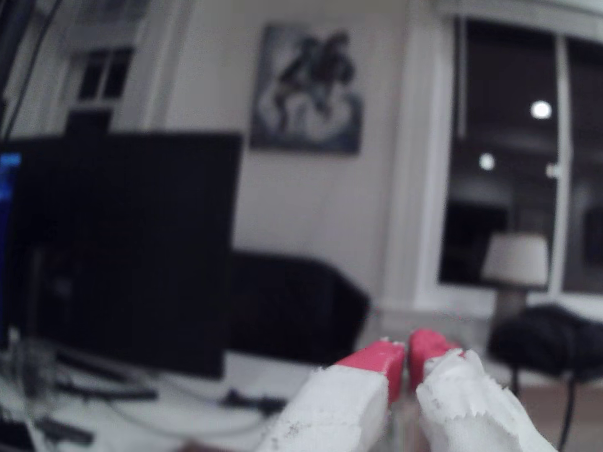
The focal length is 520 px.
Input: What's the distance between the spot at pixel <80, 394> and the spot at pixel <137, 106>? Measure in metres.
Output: ~1.22m
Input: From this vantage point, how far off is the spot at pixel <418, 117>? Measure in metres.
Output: ~1.50m
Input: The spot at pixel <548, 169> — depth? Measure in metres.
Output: ~1.43m
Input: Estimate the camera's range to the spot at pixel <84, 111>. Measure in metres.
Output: ~1.87m
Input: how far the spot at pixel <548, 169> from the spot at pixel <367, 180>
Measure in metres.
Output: ~0.56m
